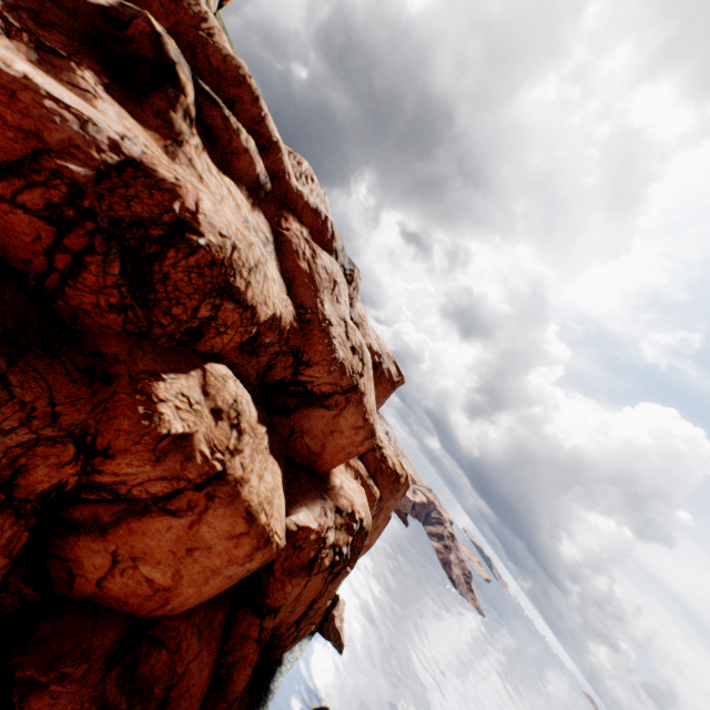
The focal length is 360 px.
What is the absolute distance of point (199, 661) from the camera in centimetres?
2303

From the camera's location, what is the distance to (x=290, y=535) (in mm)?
27688

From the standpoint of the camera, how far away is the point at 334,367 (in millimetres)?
31984

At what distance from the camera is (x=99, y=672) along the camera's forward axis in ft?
61.5

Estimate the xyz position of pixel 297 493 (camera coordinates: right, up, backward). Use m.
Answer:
(-5.14, -12.43, -31.94)

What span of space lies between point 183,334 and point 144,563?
1351cm

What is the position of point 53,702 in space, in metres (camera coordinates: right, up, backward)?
(-14.52, -16.76, -17.11)

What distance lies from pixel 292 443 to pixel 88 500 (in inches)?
675

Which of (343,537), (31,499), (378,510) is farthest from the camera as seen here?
(378,510)

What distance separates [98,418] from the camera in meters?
17.4

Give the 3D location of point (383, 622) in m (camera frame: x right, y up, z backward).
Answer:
(4.89, -46.27, -61.31)

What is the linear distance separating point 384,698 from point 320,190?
218ft

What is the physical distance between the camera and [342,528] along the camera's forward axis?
33.6m

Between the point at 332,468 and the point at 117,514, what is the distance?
22.0 meters

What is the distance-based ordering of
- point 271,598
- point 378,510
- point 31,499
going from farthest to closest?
point 378,510 → point 271,598 → point 31,499

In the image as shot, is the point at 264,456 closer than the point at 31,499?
No

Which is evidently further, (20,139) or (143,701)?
(143,701)

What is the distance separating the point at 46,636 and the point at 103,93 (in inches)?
1149

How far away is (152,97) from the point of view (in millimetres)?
22062

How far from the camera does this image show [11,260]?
1598cm

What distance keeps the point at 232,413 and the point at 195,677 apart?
17.3 meters

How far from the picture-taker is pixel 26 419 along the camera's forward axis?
1534cm
